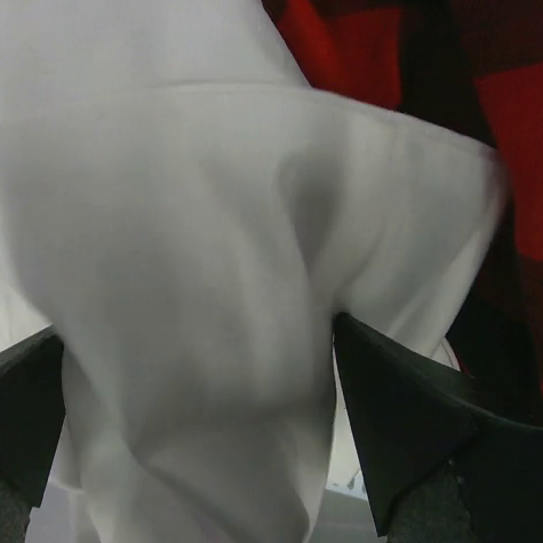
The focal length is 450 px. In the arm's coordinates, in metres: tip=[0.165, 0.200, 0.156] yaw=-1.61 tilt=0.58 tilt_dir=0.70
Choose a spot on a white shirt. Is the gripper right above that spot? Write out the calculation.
White shirt: pixel (182, 222)
Spot straight below the gripper: (205, 326)
Gap right in the image ≈ -0.002 m
Gap up in the image ≈ 0.040 m
Image right, in the arm's axes = (cos(yaw), sin(yaw)) = (cos(-1.61), sin(-1.61)) = (-0.039, -0.999)
Image up, in the arm's axes = (-sin(yaw), cos(yaw)) = (0.999, -0.039)
Move = gap right * image right + gap up * image up = -0.002 * (-0.039, -0.999) + 0.040 * (0.999, -0.039) = (0.040, 0.000) m
New position = tip + move = (0.165, 0.200) + (0.040, 0.000) = (0.205, 0.200) m
Length of the move = sqrt(0.040^2 + 0.000^2) = 0.040 m
Lined up (within 0.02 m)? 0.040 >= 0.02, so no
